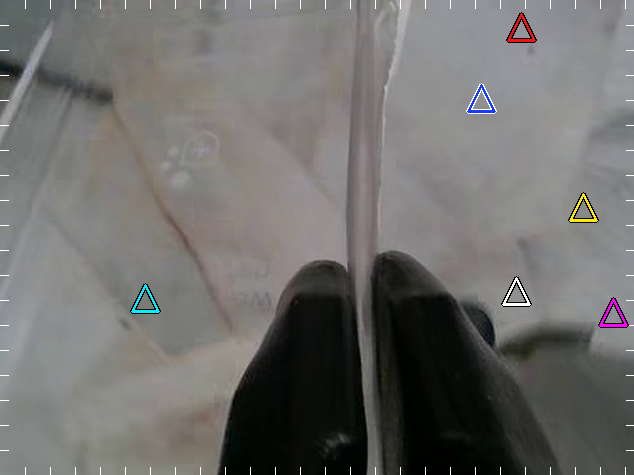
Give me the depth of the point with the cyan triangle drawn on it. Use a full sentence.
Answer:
The depth of the point with the cyan triangle drawn on it is 65.2 centimetres.
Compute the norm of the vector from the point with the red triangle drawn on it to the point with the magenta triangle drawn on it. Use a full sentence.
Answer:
The segment joining the point with the red triangle drawn on it and the point with the magenta triangle drawn on it has a length of 38.8 centimetres.
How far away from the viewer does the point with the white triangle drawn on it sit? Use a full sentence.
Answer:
Measured from the camera, the point with the white triangle drawn on it is 61.9 centimetres away.
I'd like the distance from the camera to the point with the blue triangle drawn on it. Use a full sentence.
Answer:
Relative to the camera, the point with the blue triangle drawn on it sits at a depth of 66.5 centimetres.
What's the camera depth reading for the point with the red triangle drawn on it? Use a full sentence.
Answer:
In camera coordinates, the point with the red triangle drawn on it has a depth of 67.7 centimetres.
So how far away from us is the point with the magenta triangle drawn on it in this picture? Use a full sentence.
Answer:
The distance from the camera to the point with the magenta triangle drawn on it is 59.9 centimetres.
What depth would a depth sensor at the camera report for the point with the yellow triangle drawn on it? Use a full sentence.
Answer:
The picture puts the point with the yellow triangle drawn on it at a depth of 62.3 centimetres.
